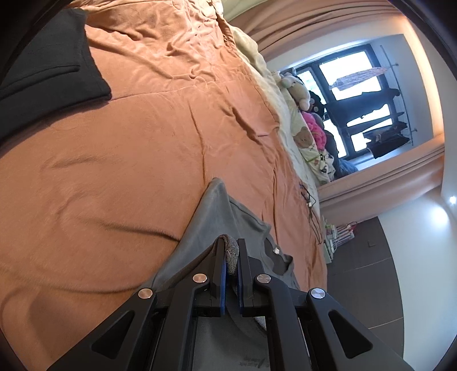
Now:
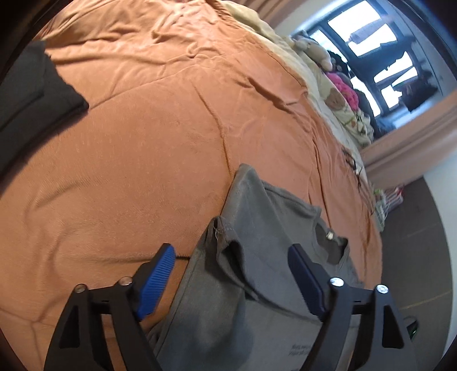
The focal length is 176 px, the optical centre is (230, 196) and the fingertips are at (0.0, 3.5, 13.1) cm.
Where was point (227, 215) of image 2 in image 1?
[201, 210]
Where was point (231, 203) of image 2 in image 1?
[205, 202]
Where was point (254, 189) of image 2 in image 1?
[221, 198]
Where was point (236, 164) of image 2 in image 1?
[210, 177]
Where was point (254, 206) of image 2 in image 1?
[219, 210]
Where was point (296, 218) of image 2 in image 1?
[249, 229]
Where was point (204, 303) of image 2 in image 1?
[178, 276]
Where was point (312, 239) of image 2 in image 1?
[261, 249]
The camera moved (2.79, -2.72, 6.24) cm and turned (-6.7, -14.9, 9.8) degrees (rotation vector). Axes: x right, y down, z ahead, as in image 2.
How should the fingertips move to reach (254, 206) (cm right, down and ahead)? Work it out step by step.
Match in image 1: (219, 210)
Lens distortion: small
Without the rotation = (219, 210) rotated by (6.7, 14.9, -9.8) degrees = (266, 187)
Parallax in y = 187 − 206 = -19 px
Pixels from centre = 187 − 196 = -9 px
Depth = (focal length × move down − pixels from centre × move ahead) / parallax = (176 × (-2.72) − (-9) × 6.24) / (-19) = (-478.72 − (-56.16)) / (-19) = -422.56 / (-19) = 22.2 cm
Right of the camera = (x − centre x) × depth / focal length = (254 − 230) × 22.2 / 176 = 3.0 cm
Down from the camera = (y − centre y) × depth / focal length = (206 − 196) × 22.2 / 176 = 1.3 cm
From the fingertips = (right, down, depth) − fingertips = (3.0, 1.3, 22.2) − (0.0, 3.5, 13.1) = (3.0, -2.2, 9.1) cm
Between the fingers? no
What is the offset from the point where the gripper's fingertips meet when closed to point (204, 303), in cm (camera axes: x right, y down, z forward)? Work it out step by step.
Match in image 1: (178, 276)
Lens distortion: too large to triangulate
Estimated depth ≈ 14.1 cm
Right of the camera ≈ -2.4 cm
Down from the camera ≈ 10.0 cm
From the fingertips = (right, down, depth) − fingertips = (-2.4, 10.0, 14.1) − (0.0, 3.5, 13.1) = (-2.4, 6.5, 1.0) cm
Between the fingers? no
